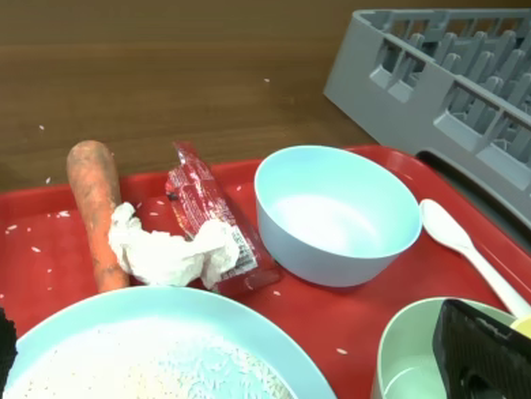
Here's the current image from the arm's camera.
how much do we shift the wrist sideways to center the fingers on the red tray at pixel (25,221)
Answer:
left by 14.3 cm
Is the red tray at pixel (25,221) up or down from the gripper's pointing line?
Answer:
down
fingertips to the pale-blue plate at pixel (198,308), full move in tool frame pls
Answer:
left by 1.5 cm, down by 11.7 cm, forward by 12.5 cm
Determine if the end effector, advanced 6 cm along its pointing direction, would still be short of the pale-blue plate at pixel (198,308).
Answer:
yes
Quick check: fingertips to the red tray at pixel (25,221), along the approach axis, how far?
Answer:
19.6 cm
